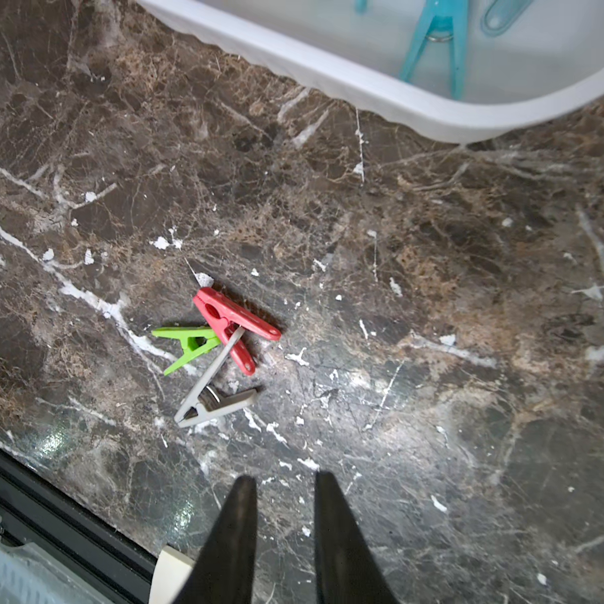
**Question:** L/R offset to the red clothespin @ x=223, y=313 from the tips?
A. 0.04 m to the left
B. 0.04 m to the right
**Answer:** A.

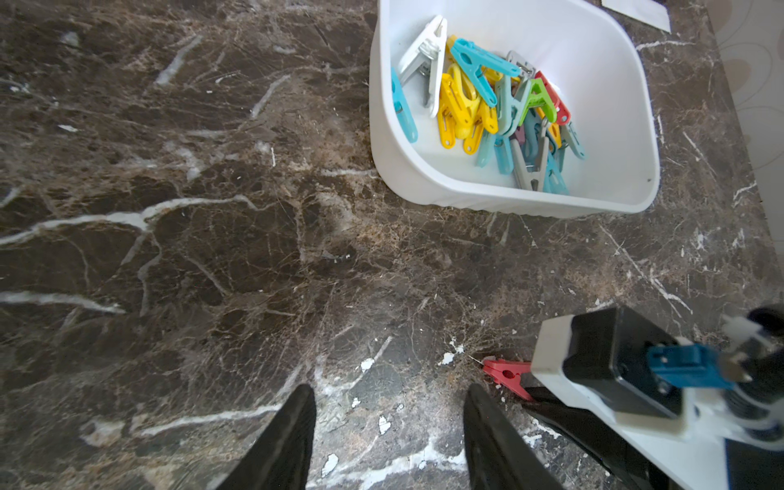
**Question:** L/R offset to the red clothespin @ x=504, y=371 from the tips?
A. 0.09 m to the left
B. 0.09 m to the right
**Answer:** B.

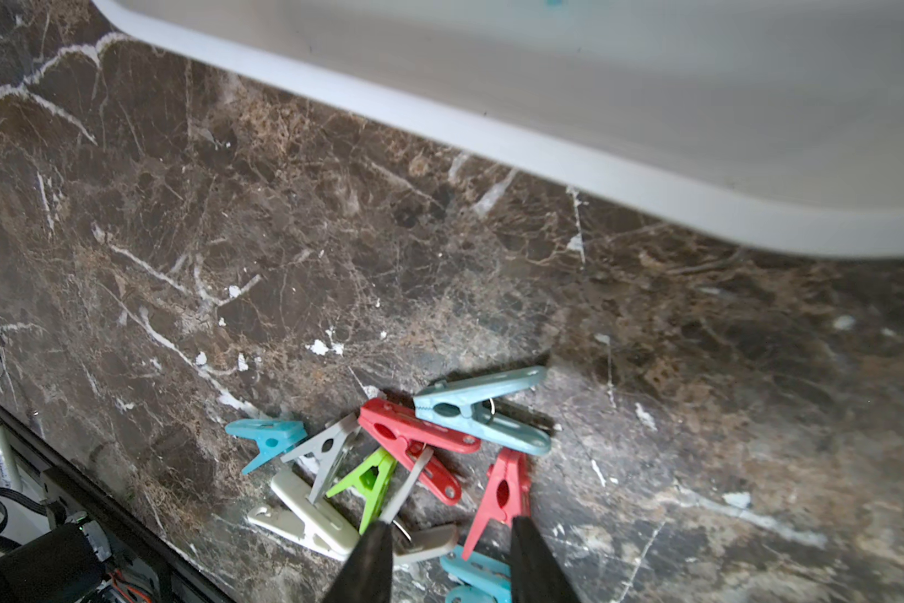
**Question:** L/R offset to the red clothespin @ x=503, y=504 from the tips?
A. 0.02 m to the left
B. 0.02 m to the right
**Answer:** B.

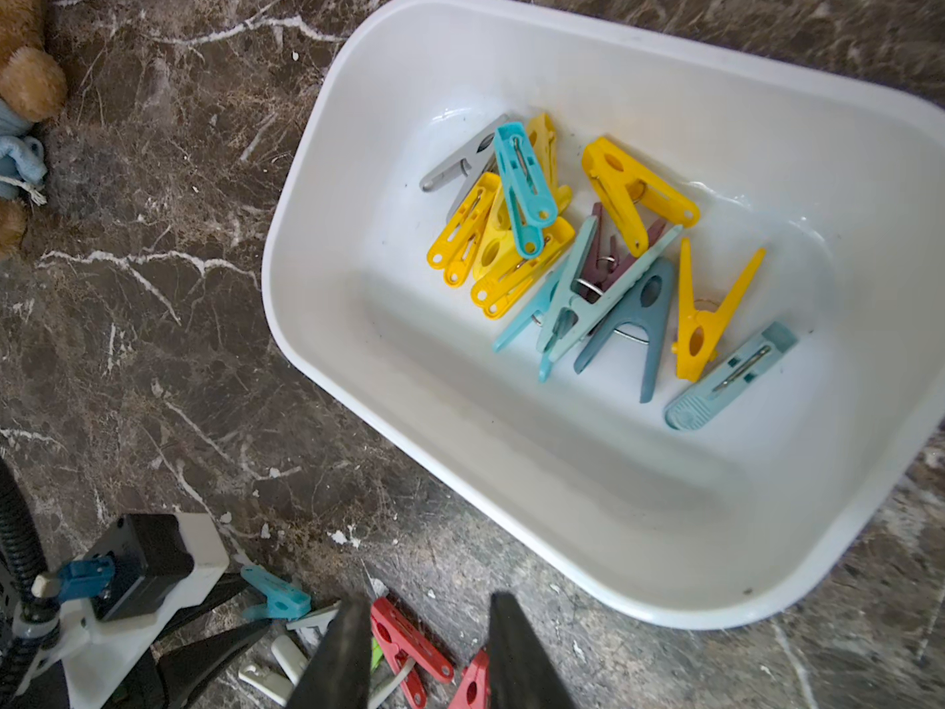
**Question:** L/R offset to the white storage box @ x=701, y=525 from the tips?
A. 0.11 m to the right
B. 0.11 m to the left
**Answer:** A.

